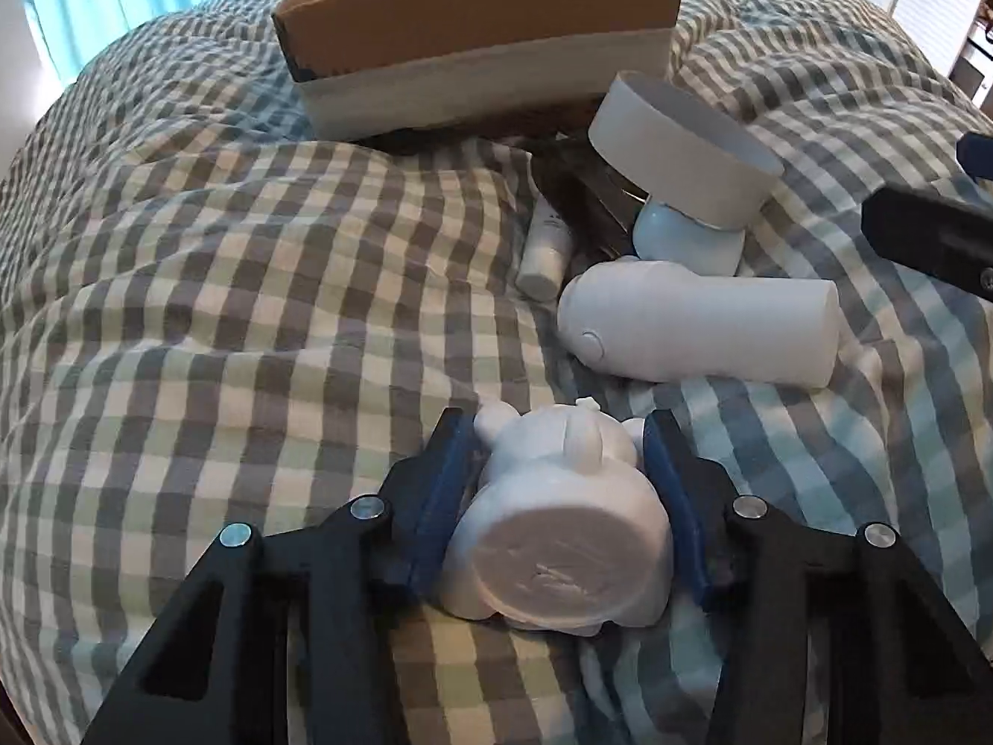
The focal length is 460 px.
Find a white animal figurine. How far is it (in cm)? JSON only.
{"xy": [567, 541], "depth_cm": 7.5}
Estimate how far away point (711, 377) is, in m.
0.139
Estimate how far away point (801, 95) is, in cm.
24.0
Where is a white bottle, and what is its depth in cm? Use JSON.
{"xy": [707, 328], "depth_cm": 13.5}
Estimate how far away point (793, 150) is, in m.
0.200
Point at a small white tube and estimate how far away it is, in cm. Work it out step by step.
Position in the image: (544, 257)
Edges: (525, 244), (571, 256)
Size in the image = sqrt((571 - 525)**2 + (256 - 244)**2) = 48 px
Physical size ~ 2.2 cm
Distance from the camera = focal length * physical size / size in the image = 460 * 2.2 / 48 = 21.1 cm
